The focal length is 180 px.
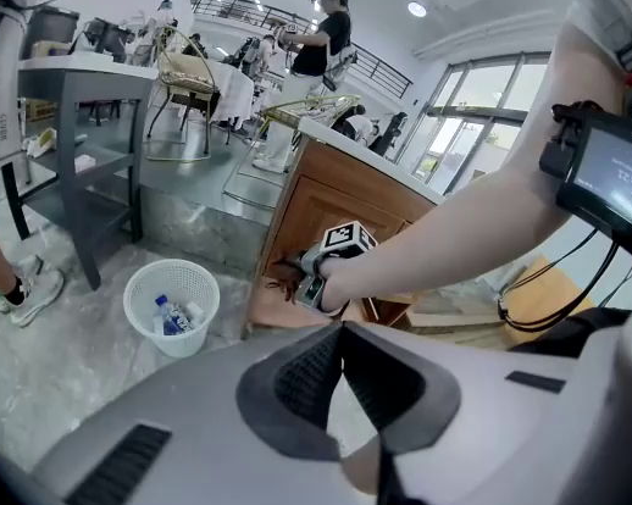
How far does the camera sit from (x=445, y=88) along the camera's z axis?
3.04m

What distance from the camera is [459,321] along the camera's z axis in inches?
41.59

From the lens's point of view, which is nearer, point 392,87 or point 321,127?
point 321,127

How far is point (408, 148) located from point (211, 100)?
4.62 meters

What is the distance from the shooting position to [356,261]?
259 mm

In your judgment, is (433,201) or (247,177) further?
(247,177)

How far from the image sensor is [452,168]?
9.679 feet

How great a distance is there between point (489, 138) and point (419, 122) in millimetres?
2099

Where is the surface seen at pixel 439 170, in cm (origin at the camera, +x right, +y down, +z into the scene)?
(267.9, -177.5, 324.2)

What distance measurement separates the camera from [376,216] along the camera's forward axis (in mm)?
407

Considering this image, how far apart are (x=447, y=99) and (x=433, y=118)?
0.68 metres

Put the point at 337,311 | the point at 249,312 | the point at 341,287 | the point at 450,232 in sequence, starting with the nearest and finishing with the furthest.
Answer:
the point at 450,232, the point at 341,287, the point at 337,311, the point at 249,312

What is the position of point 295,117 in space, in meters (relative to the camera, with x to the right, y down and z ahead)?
(-0.107, -0.613, 0.722)

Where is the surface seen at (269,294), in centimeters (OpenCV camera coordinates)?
(-19.6, 17.6, 76.6)

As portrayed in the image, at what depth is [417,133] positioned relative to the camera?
3.72m

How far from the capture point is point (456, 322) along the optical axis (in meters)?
1.03

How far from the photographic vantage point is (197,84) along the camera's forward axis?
74.7 centimetres

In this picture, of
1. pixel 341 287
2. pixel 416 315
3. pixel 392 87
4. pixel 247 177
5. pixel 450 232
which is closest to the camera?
pixel 450 232

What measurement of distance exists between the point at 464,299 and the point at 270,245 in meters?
1.74

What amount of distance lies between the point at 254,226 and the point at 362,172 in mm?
622

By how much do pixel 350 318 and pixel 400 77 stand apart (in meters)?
6.86

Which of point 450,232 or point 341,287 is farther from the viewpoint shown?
point 341,287

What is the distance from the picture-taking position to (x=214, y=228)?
0.83 meters
